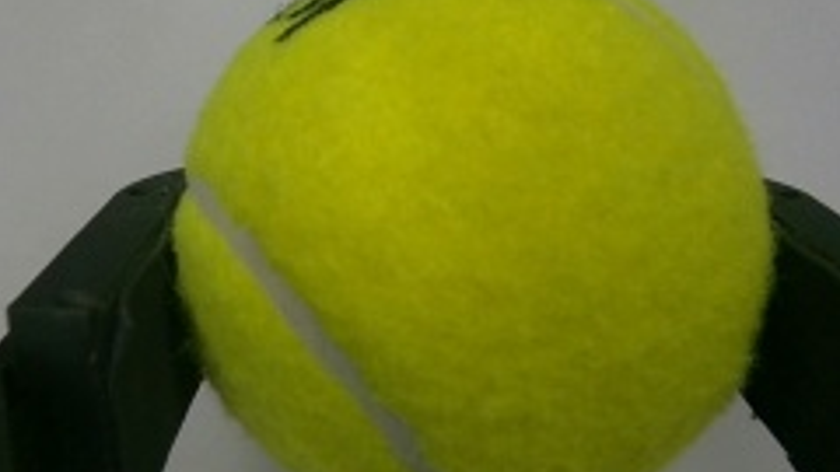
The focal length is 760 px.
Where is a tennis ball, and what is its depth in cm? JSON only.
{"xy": [477, 242], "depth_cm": 6.4}
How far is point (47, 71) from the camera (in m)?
0.192
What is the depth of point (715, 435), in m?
0.154
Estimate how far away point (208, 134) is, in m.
0.079
